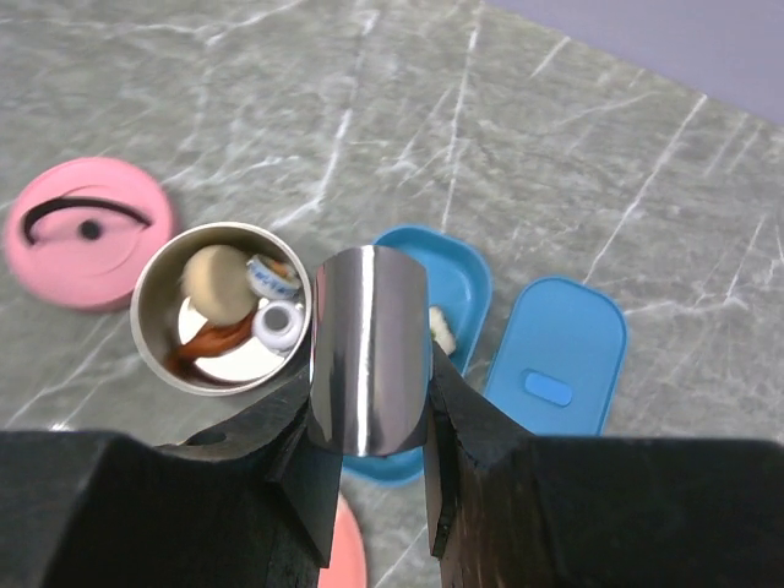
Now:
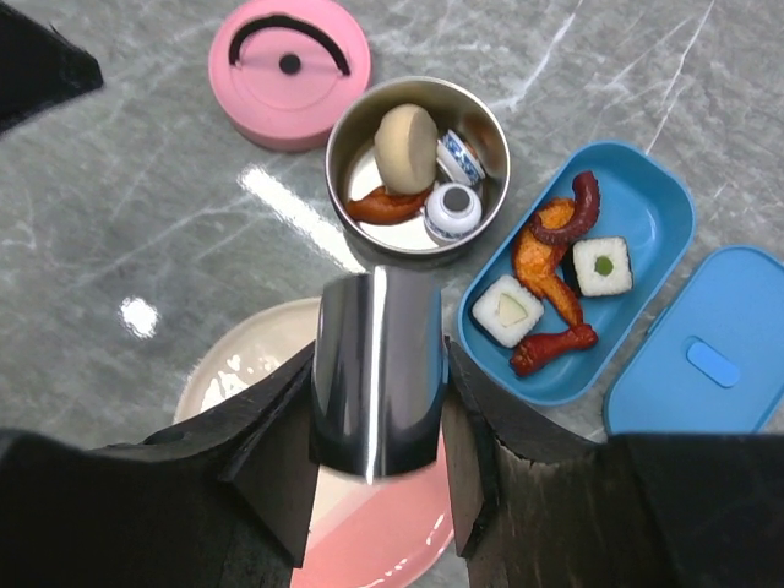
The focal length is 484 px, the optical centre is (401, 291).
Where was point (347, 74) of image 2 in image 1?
[149, 224]
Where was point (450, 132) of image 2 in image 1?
[253, 260]
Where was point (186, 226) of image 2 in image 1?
[27, 412]
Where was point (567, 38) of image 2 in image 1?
[349, 132]
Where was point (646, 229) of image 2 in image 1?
[460, 286]
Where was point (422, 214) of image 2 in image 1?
[254, 337]
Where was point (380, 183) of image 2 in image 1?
[205, 320]
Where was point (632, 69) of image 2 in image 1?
[413, 145]
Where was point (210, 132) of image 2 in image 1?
[29, 313]
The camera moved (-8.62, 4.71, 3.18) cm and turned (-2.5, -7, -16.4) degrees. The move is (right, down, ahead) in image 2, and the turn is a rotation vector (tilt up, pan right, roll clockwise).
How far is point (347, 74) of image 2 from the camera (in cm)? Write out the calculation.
Match in image 1: (149, 224)
Lens distortion: small
Corrected for the turn = (149, 224) rotated by (2.5, 7, 16.4) degrees = (247, 149)
Parallax in x = 247 - 347 = -100 px
Pixels from centre = 247 - 401 = -154 px
Depth = (focal length * move right - pixels from centre * move ahead) / parallax = (484 * (-8.62) - (-154) * 3.18) / (-100) = (-4172.08 - (-489.72)) / (-100) = -3682.36 / (-100) = 36.8 cm
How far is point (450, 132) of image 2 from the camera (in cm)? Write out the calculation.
Match in image 1: (253, 260)
Lens distortion: small
Corrected for the turn = (253, 260) rotated by (2.5, 7, 16.4) degrees = (331, 209)
Parallax in x = 331 - 450 = -119 px
Pixels from centre = 331 - 401 = -70 px
Depth = (focal length * move right - pixels from centre * move ahead) / parallax = (484 * (-8.62) - (-70) * 3.18) / (-119) = (-4172.08 - (-222.6)) / (-119) = -3949.48 / (-119) = 33.2 cm
